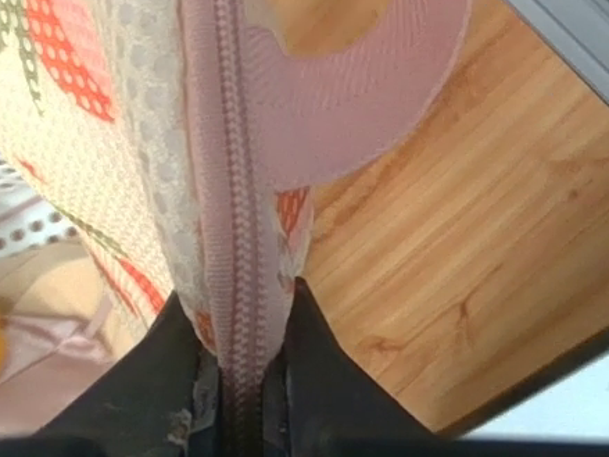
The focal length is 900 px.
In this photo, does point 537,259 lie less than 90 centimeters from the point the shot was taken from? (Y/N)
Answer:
Y.
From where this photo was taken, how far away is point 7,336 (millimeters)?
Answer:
409 millimeters.
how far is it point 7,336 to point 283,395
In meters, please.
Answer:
0.347 meters.
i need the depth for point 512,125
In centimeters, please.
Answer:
39.1 centimeters.
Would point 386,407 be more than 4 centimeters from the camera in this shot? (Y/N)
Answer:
Y.
